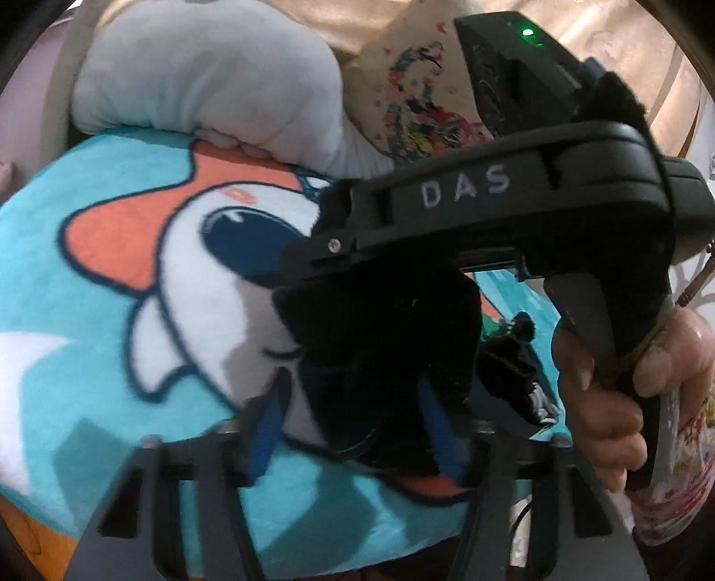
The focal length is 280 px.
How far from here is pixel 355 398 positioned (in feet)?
0.418

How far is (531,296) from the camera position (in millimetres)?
538

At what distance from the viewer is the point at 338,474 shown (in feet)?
0.408

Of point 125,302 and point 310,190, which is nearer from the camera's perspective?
point 125,302

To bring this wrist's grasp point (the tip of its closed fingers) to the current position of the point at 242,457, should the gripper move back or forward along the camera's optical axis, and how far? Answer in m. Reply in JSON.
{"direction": "back", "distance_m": 0.066}

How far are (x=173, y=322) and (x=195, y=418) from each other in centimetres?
5.5

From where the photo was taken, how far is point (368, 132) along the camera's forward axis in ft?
0.976

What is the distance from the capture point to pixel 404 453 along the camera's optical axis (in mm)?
128

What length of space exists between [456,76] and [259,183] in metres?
0.244

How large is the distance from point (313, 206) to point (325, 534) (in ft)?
0.918

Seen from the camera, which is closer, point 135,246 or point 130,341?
point 130,341

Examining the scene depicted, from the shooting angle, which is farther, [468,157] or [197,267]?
[197,267]

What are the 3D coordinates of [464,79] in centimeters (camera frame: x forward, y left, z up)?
(20.7, -11.8, 23.8)

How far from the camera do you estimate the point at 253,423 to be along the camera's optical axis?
77 mm

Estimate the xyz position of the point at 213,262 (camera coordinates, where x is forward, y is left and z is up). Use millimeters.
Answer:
(166, 95, 26)

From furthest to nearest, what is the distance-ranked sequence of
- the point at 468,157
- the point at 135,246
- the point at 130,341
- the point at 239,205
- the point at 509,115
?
the point at 239,205 → the point at 135,246 → the point at 130,341 → the point at 509,115 → the point at 468,157

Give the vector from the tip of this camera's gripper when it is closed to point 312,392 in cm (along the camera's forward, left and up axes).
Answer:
(0.7, 2.2, -1.3)

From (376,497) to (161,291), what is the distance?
0.559 ft

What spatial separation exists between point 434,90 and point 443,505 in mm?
377

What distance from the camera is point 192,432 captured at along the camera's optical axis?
101 mm

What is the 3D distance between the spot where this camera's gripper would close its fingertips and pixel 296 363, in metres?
0.042

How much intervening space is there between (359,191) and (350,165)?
294 millimetres

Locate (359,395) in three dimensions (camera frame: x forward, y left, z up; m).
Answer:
(0.127, -0.002, -0.046)

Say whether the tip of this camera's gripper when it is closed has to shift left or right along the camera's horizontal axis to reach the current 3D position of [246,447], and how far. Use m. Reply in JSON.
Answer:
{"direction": "left", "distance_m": 0.032}

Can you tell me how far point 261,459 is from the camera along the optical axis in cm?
7.3

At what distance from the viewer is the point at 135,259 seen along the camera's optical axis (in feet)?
0.428

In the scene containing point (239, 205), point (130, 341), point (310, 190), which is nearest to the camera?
point (130, 341)
